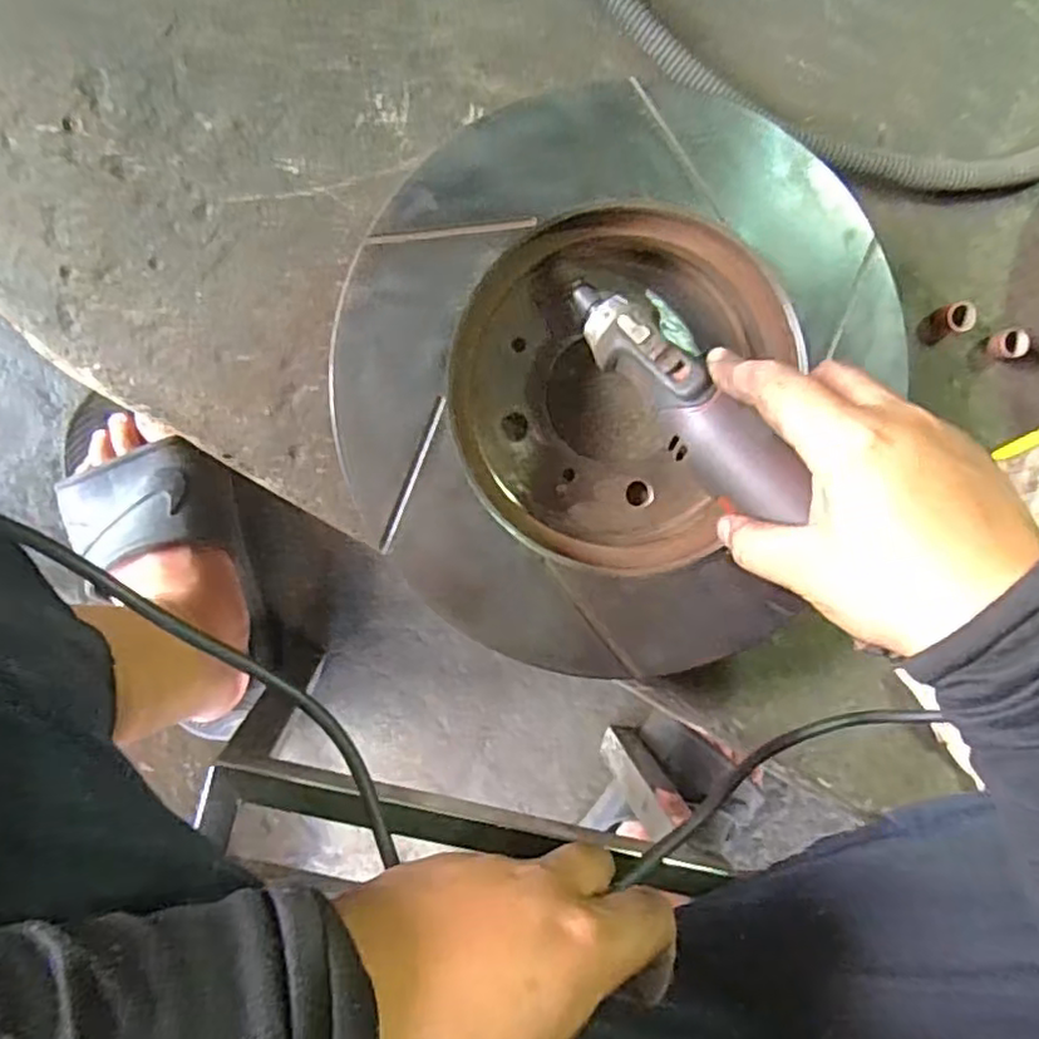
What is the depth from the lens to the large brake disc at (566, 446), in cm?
34.1
